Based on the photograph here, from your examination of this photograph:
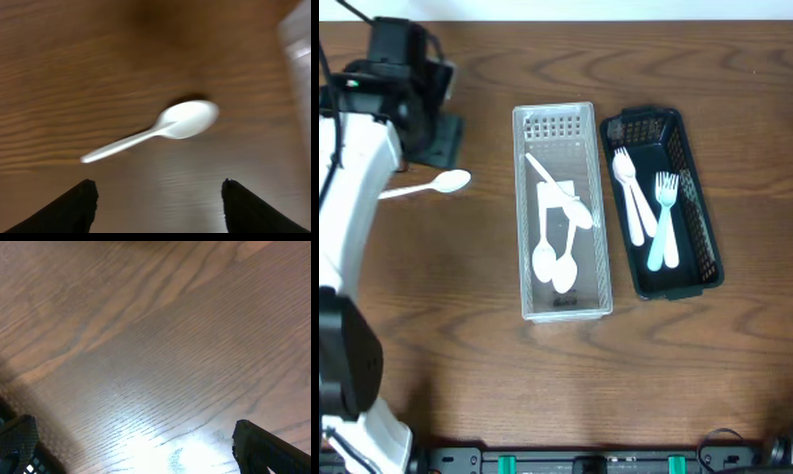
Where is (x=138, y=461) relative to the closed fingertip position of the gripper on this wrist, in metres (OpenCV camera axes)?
(-0.014, 0.113, 0.202)

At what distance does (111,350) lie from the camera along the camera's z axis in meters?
0.274

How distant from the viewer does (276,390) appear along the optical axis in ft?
0.948

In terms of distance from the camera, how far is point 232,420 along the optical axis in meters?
0.293

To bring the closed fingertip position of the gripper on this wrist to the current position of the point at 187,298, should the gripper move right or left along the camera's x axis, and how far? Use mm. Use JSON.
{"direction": "right", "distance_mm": 50}

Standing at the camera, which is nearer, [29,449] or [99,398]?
[29,449]

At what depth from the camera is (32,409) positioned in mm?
281

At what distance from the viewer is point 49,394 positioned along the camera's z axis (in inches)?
10.99

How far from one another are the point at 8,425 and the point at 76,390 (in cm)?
20.9

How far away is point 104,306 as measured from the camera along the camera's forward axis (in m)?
0.266

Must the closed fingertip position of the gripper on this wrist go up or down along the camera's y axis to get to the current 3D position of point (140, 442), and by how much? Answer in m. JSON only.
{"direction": "down", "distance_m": 0.084}

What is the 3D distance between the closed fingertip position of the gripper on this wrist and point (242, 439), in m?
0.047

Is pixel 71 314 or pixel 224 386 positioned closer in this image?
pixel 71 314

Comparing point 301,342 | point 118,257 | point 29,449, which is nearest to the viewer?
point 29,449

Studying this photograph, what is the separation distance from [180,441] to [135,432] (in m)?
0.064

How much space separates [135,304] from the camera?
0.879 feet

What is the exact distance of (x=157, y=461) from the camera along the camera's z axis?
298mm

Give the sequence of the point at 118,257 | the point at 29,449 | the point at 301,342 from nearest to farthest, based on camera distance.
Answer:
the point at 29,449
the point at 118,257
the point at 301,342

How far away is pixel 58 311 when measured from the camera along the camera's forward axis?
0.265 metres

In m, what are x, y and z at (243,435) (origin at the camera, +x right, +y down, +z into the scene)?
(0.036, 0.032, 0.092)

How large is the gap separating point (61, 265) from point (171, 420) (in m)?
0.250

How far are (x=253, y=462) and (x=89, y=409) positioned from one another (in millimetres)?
237

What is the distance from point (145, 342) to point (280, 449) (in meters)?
0.216

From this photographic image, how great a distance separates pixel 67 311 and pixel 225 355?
21.4 cm

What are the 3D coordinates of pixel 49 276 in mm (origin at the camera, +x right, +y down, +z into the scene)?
(-137, -106, 258)

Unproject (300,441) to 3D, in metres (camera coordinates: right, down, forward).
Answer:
(0.191, 0.111, 0.299)

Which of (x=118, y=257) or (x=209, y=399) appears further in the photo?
(x=209, y=399)
